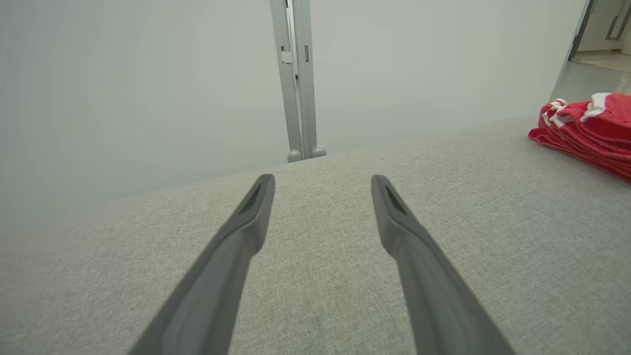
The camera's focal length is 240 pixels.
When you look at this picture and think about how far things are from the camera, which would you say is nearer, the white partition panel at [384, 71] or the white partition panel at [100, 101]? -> white partition panel at [100, 101]
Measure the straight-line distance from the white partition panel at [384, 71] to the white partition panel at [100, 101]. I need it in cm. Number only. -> 65.3
